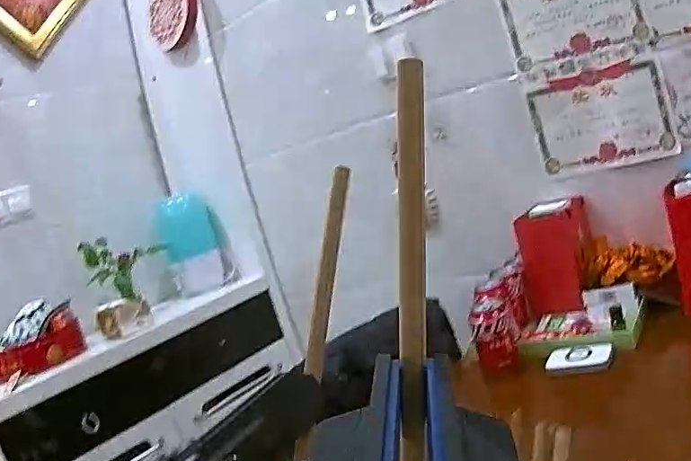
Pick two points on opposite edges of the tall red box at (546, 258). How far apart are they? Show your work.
True size ≈ 11.7 cm
Edges: (520, 264), (584, 252)
Size in pixels = √((584 − 520)² + (264 − 252)²) = 65 px
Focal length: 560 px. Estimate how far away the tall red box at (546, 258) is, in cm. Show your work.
Depth = focal length × true size / size in pixels = 560 × 11.7 / 65 = 100.8 cm
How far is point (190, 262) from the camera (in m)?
1.480
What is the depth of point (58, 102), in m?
1.351
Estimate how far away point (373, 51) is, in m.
1.207
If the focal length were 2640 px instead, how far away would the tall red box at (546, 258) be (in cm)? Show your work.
Depth = focal length × true size / size in pixels = 2640 × 11.7 / 65 = 475.2 cm
